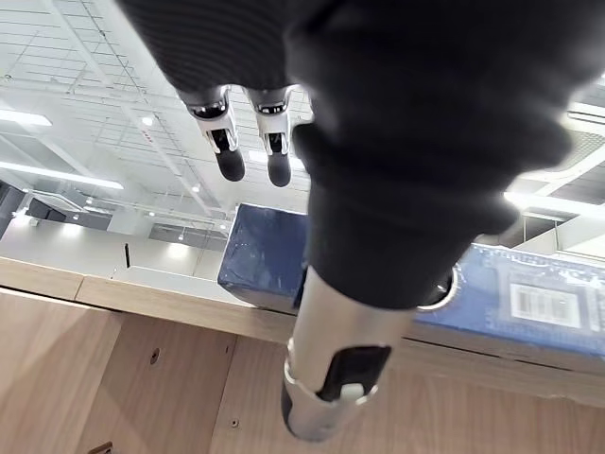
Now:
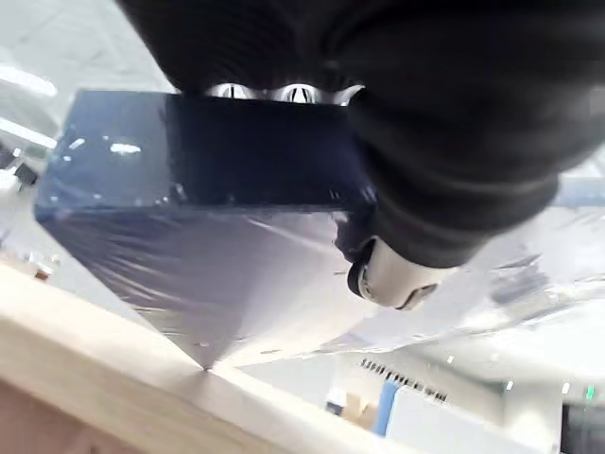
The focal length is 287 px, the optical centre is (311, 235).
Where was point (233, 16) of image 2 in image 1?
on the gripper
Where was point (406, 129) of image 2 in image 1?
on the gripper
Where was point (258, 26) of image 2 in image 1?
on the gripper
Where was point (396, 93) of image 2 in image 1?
on the gripper
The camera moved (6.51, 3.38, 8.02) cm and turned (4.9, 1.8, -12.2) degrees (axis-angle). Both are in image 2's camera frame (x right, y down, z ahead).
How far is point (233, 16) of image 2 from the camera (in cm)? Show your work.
Match in image 1: it moves with the camera, so can't triangulate
Depth by eye ~ 5.3 cm
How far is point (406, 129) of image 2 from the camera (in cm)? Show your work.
Match in image 1: it moves with the camera, so can't triangulate
Depth by eye ~ 4.8 cm
